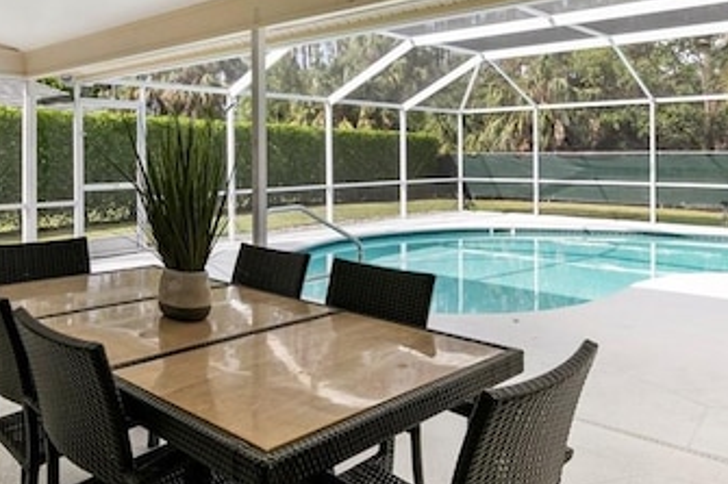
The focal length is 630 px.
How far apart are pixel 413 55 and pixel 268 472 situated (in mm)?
8587

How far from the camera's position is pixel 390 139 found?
37.6ft

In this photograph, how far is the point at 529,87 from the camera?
1311cm

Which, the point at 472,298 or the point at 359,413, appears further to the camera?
the point at 472,298

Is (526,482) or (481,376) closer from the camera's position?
(526,482)

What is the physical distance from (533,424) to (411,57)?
8.45 m

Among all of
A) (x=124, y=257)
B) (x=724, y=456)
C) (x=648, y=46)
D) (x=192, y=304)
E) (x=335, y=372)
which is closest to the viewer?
(x=335, y=372)

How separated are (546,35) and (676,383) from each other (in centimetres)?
521

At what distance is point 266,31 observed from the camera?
15.2 ft

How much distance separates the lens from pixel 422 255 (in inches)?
368

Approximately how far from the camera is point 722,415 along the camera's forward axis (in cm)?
353

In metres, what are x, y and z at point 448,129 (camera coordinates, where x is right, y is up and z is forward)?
(1.60, 2.26, 12.30)

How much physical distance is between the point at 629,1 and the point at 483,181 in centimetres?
616

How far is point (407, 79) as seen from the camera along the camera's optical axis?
10.0m

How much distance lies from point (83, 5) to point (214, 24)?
4.58ft

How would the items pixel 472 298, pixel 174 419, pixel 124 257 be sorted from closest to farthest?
pixel 174 419 → pixel 472 298 → pixel 124 257

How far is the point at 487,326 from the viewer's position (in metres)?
4.91

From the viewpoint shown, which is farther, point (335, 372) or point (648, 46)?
point (648, 46)

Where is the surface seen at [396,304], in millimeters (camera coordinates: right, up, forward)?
(109, -226, 2470)

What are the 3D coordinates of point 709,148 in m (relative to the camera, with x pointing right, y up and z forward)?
(6.28, 1.81, 12.21)

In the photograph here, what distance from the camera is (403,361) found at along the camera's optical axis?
6.24 ft

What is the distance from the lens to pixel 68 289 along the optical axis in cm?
268

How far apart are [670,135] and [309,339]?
11.9m
